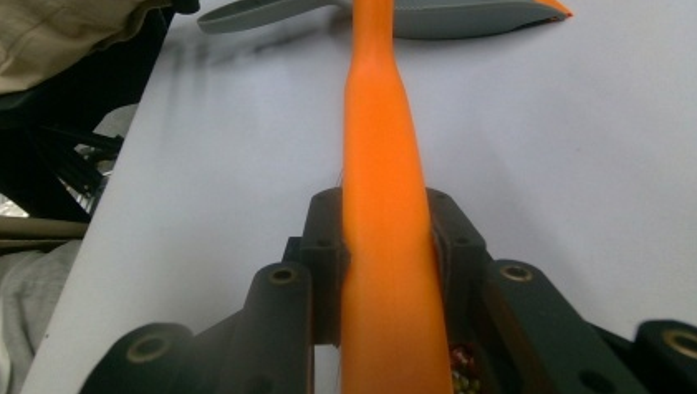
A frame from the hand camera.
[INFO] deeper of point (679, 164) and point (509, 273): point (679, 164)
[INFO] point (494, 159) or point (376, 378) farther away: point (494, 159)
[INFO] viewer distance to point (173, 376) (mm): 50
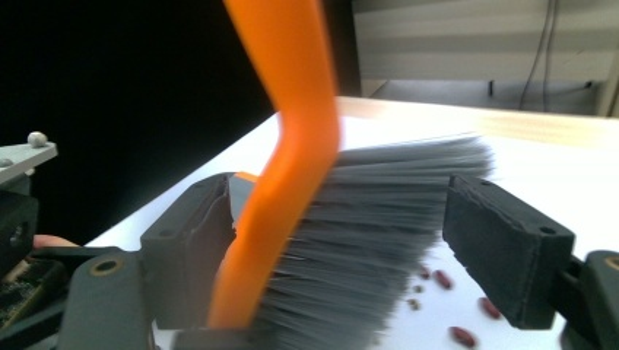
[INFO] deeper of point (162, 153) and point (564, 266): point (162, 153)
[INFO] point (581, 292) or point (453, 41) farther away: point (453, 41)
[INFO] viewer distance to point (558, 120) (mm): 383
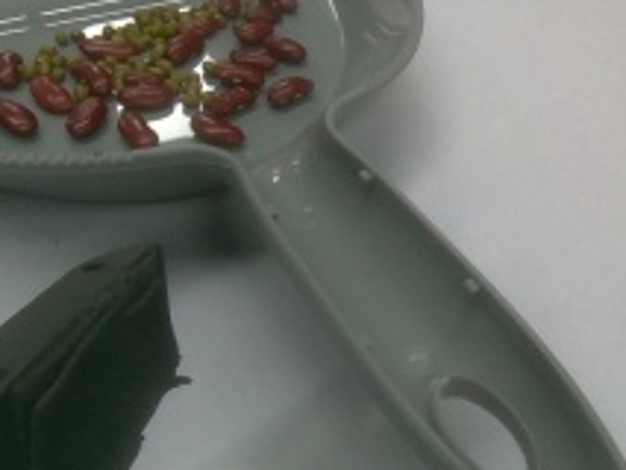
[INFO] deeper of point (204, 392) and point (459, 177): point (459, 177)
[INFO] point (48, 330) or point (116, 221) farther away: point (116, 221)
[INFO] viewer distance to point (89, 10) (mm): 221
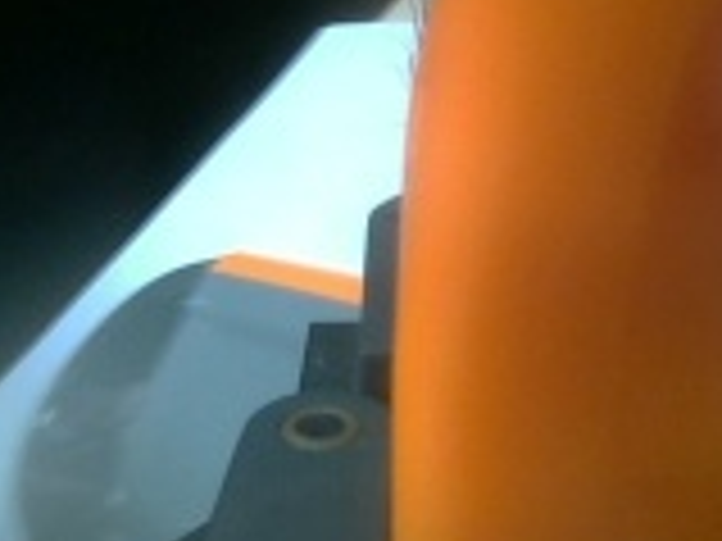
[INFO] deeper of point (183, 11) and point (288, 165): point (183, 11)
[INFO] point (156, 111) or point (610, 343) farther away: point (156, 111)
[INFO] viewer distance to point (202, 275) (mm): 447
